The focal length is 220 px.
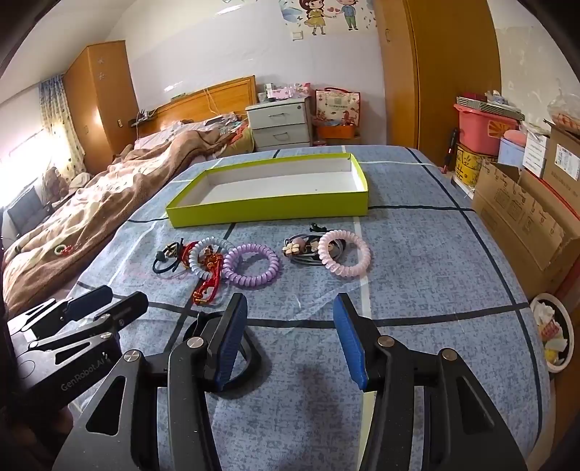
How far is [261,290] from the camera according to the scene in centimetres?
19.4

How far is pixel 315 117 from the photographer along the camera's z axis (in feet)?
4.91

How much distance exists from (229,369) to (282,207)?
0.21 meters

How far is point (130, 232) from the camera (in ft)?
1.01

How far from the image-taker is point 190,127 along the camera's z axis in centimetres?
152.1

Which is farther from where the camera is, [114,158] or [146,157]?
[114,158]

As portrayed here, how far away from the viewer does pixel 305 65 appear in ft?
4.47

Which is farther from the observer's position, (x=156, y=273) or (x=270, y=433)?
(x=156, y=273)

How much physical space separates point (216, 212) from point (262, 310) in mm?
154

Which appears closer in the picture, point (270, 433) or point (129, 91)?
point (270, 433)

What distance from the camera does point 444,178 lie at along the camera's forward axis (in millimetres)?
312

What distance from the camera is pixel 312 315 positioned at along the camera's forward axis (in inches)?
6.51

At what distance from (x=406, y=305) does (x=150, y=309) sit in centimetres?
23.3

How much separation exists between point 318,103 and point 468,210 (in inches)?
61.69

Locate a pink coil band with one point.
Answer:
(344,254)

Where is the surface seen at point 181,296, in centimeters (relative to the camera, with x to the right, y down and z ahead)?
(-10.4, 5.1, 19.4)

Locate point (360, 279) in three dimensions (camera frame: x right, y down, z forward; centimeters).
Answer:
(6.3, 3.2, 18.6)

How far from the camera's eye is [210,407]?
114 millimetres

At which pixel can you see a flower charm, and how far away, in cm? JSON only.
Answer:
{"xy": [292, 249], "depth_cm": 21.0}
